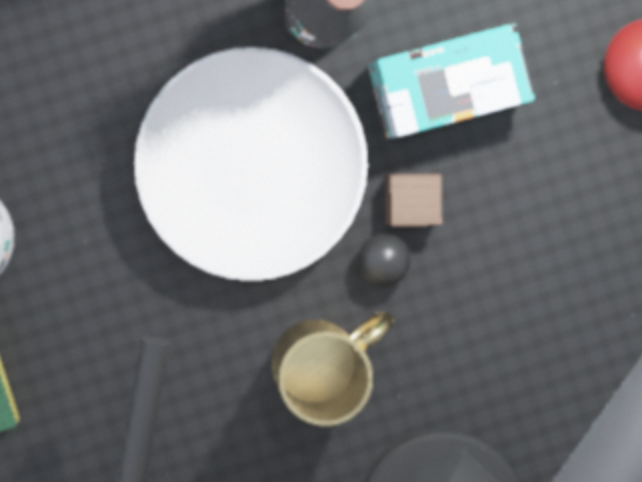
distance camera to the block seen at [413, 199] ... 5 feet
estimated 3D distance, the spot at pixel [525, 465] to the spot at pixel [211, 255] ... 1 foot
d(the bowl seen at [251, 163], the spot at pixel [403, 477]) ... 1 foot
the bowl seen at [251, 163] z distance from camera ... 5 feet
